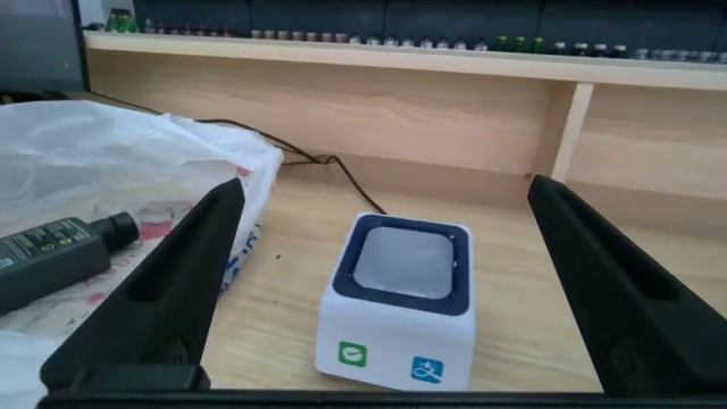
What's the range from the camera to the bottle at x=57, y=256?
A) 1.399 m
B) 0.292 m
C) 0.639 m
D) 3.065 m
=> B)
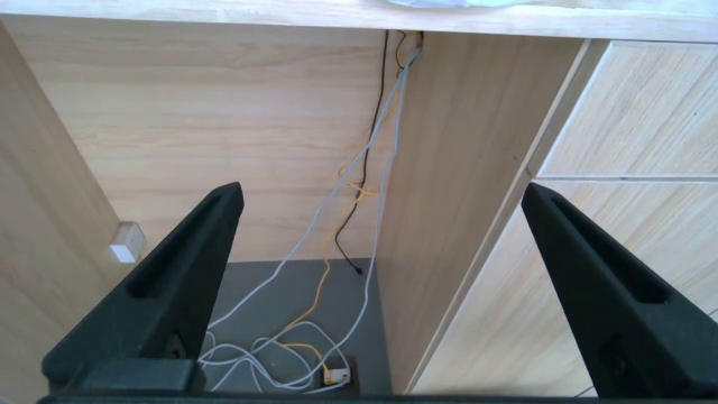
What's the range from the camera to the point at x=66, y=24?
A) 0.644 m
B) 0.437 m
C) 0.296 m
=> A)
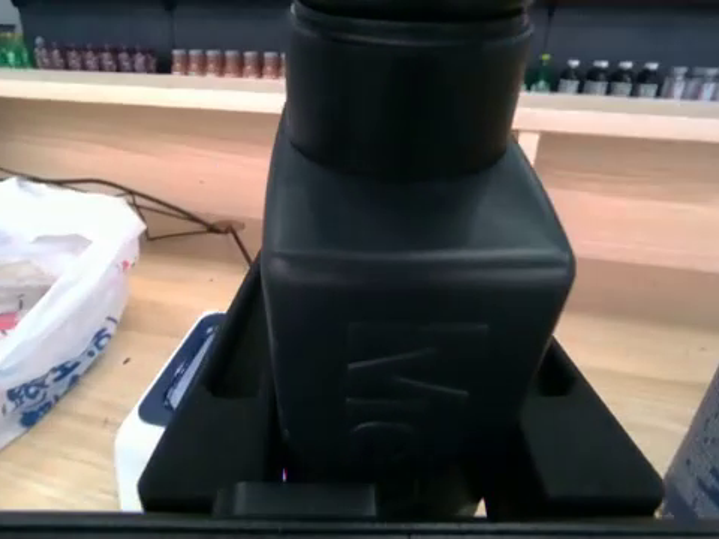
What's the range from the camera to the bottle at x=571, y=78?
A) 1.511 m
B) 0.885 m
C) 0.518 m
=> A)
